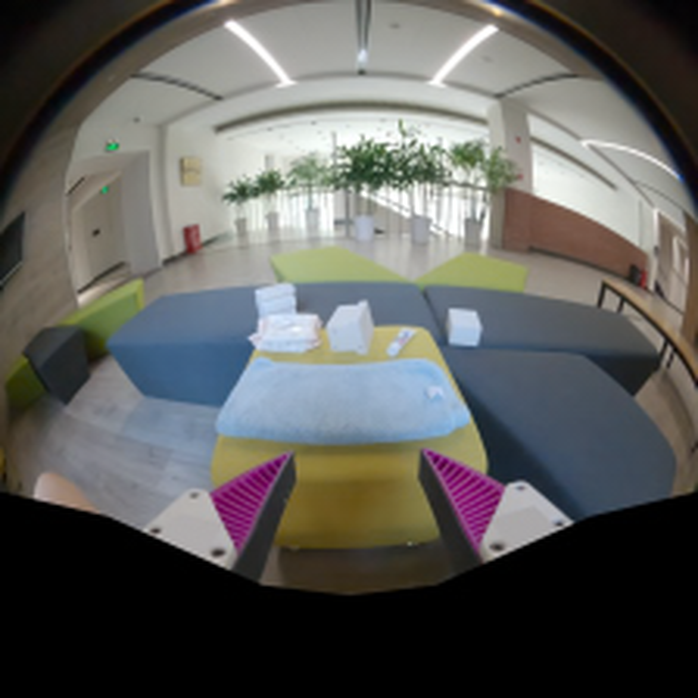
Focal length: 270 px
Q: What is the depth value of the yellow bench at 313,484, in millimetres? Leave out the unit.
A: 338
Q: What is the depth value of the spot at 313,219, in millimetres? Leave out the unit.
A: 5540
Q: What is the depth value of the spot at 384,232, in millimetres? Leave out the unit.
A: 4843
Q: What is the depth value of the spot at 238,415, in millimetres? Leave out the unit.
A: 393
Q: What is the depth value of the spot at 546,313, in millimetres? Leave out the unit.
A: 837
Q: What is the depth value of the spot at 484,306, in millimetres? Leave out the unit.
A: 872
